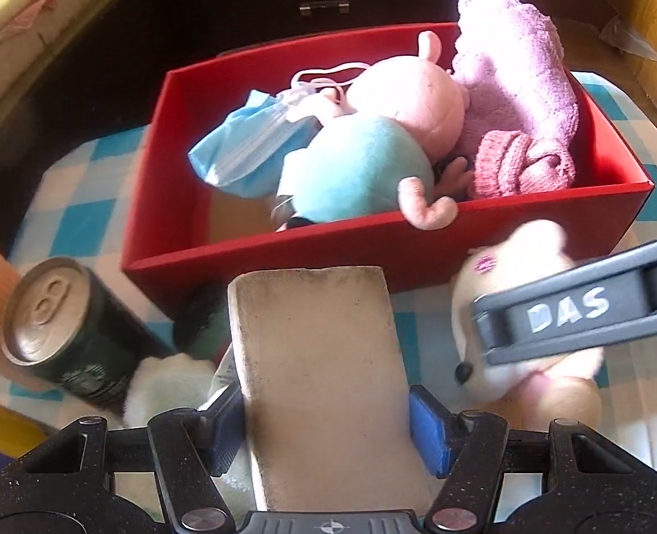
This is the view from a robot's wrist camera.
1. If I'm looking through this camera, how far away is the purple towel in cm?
22.7 cm
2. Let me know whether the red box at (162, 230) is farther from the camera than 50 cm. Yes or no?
No
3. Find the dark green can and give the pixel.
(65, 333)
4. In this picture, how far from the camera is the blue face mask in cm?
22.8 cm
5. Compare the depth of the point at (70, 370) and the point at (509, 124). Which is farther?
The point at (509, 124)
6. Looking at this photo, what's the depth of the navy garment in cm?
Navy garment not found
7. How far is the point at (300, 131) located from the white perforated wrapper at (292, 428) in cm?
Not in view
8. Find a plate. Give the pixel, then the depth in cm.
Not in frame
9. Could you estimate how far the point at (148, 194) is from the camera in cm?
21.8 cm
